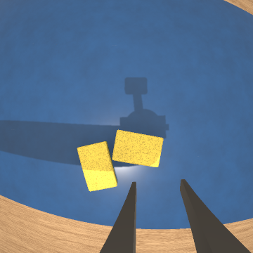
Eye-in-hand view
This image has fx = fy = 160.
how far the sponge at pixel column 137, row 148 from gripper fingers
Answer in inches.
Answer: 9.5in
